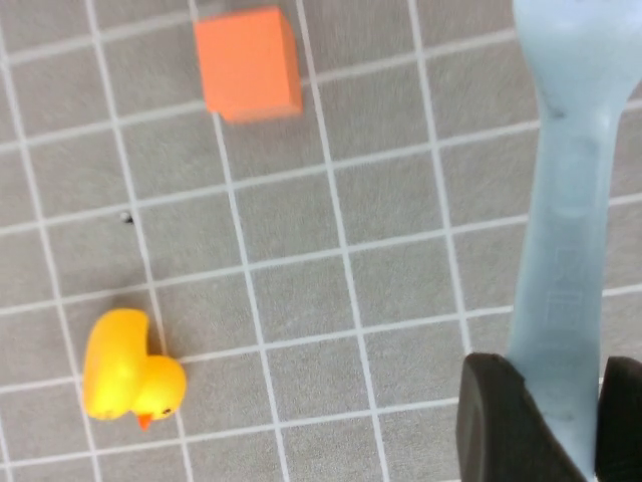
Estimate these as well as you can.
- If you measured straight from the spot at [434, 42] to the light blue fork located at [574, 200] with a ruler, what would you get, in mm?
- My estimate is 200 millimeters.
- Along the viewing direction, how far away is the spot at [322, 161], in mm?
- Depth: 303 millimeters.
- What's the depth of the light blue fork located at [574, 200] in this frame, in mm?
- 114 millimeters or so.
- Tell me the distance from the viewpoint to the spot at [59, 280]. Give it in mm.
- Its depth is about 322 millimeters.
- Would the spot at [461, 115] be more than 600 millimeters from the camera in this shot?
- no
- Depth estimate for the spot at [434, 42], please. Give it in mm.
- Approximately 293 millimeters.
